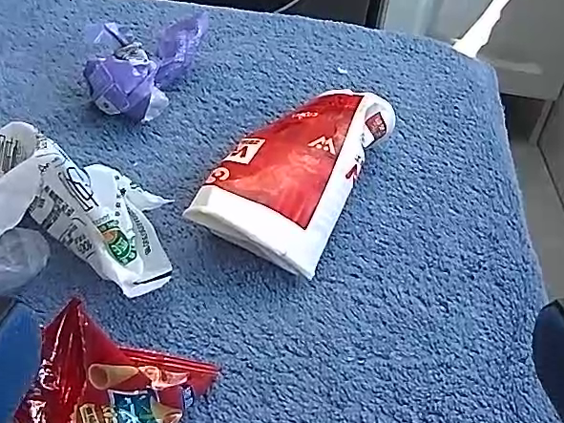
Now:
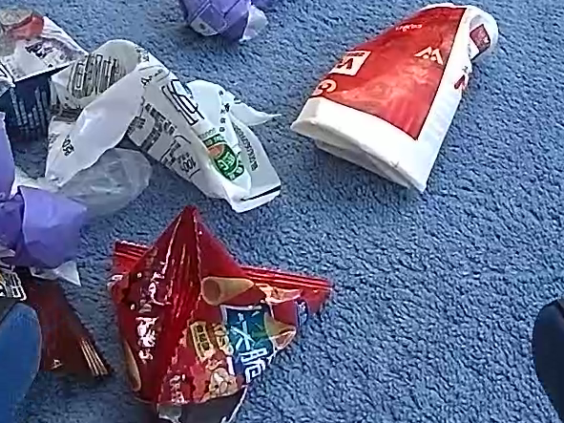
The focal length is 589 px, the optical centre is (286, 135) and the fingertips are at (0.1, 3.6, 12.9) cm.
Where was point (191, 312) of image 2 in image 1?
[79, 396]
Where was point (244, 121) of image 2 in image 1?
[139, 206]
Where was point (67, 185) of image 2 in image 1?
out of view
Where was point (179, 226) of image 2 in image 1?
[67, 317]
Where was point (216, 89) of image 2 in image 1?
[112, 174]
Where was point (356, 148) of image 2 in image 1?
[245, 237]
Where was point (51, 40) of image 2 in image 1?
out of view
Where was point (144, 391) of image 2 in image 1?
out of view
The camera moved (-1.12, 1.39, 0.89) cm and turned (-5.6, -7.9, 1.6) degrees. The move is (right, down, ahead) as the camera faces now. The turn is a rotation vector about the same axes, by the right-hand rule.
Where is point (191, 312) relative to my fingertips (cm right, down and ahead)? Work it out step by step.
In image 1: (79, 396)
Lens distortion: too large to triangulate
Depth ≈ 16.8 cm
Right of the camera ≈ -2.8 cm
Down from the camera ≈ 5.3 cm
Offset = (right, down, depth) − fingertips = (-2.8, 5.3, 16.8) − (0.1, 3.6, 12.9) = (-2.9, 1.7, 3.9) cm
Between the fingers? no
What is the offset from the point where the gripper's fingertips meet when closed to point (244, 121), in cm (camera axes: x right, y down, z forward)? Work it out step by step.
In image 1: (139, 206)
Lens distortion: small
Corrected for the turn = (139, 206) rotated by (5.6, 7.9, -1.6) degrees = (225, 150)
Disparity in y = 150 − 121 = 29 px
Pixels from centre = 150 − 135 = 15 px
Depth = (focal length × move down − pixels from centre × move ahead) / disparity = (589 × 1.39 − 15 × 0.89) / 29 = (818.71 − 13.35) / 29 = 805.36 / 29 = 27.8 cm
Right of the camera = (x − centre x) × depth / focal length = (244 − 286) × 27.8 / 589 = -2.0 cm
Down from the camera = (y − centre y) × depth / focal length = (121 − 135) × 27.8 / 589 = -0.7 cm
Offset = (right, down, depth) − fingertips = (-2.0, -0.7, 27.8) − (0.1, 3.6, 12.9) = (-2.1, -4.3, 14.9) cm
Between the fingers? no
